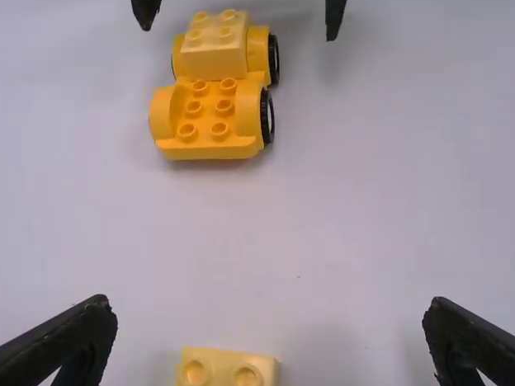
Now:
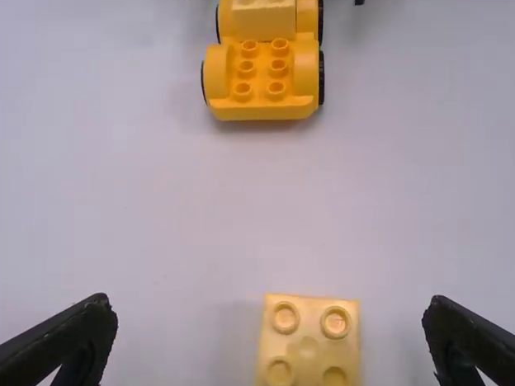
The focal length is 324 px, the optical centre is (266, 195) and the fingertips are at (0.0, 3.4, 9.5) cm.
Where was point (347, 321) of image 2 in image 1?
[258, 379]
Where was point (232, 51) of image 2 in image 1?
[181, 92]
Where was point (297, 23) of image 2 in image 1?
[248, 62]
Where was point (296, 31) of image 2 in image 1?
[248, 70]
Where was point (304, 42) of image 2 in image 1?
[252, 82]
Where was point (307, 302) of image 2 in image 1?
[221, 359]
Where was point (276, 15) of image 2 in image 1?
[222, 56]
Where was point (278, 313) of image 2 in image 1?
[190, 369]
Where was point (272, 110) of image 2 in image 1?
[216, 151]
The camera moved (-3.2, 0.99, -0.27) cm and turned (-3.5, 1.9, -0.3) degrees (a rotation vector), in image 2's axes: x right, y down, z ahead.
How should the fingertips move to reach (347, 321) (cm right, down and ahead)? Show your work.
In image 1: (258, 379)
Lens distortion: small
Corrected for the turn = (258, 379) rotated by (3.5, -1.9, 0.3) degrees = (247, 354)
Shift in x = 247 - 347 = -100 px
Pixels from centre = 247 - 266 = -19 px
Depth = (focal length * move right - pixels from centre * move ahead) / shift = (324 * (-3.2) - (-19) * (-0.27)) / (-100) = (-1036.8 - 5.13) / (-100) = -1041.93 / (-100) = 10.4 cm
Right of the camera = (x - centre x) * depth / focal length = (347 - 266) * 10.4 / 324 = 2.6 cm
Down from the camera = (y - centre y) * depth / focal length = (321 - 195) * 10.4 / 324 = 4.0 cm
Offset = (right, down, depth) - fingertips = (2.6, 4.0, 10.4) - (0.0, 3.4, 9.5) = (2.6, 0.6, 0.9) cm
Would closing now pinch that exact spot? maybe
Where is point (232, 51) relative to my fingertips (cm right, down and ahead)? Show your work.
In image 1: (181, 92)
Lens distortion: small
Corrected for the turn = (181, 92) rotated by (3.5, -1.9, 0.3) degrees = (168, 68)
Shift in x = 168 - 232 = -64 px
Pixels from centre = 168 - 266 = -98 px
Depth = (focal length * move right - pixels from centre * move ahead) / shift = (324 * (-3.2) - (-98) * (-0.27)) / (-64) = (-1036.8 - 26.46) / (-64) = -1063.26 / (-64) = 16.6 cm
Right of the camera = (x - centre x) * depth / focal length = (232 - 266) * 16.6 / 324 = -1.7 cm
Down from the camera = (y - centre y) * depth / focal length = (51 - 195) * 16.6 / 324 = -7.4 cm
Offset = (right, down, depth) - fingertips = (-1.7, -7.4, 16.6) - (0.0, 3.4, 9.5) = (-1.7, -10.8, 7.1) cm
Would closing now pinch that exact spot? no
